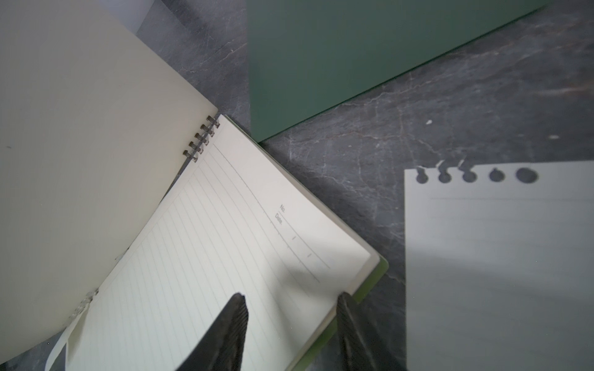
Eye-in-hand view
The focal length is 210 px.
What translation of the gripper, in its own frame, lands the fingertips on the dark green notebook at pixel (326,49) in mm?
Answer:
27 to the right, 105 up and 136 forward
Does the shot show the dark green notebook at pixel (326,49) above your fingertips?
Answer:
Yes
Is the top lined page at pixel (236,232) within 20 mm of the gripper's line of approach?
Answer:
No
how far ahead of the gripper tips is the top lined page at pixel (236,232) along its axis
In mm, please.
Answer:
53
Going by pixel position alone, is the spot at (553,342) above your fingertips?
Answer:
No
